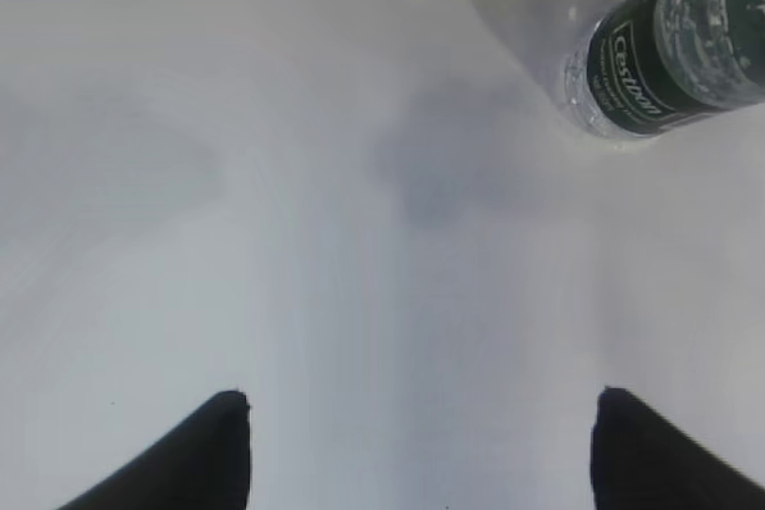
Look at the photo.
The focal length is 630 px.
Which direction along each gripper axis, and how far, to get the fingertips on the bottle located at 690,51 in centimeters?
9.2 right / 6.4 up / 12.9 forward
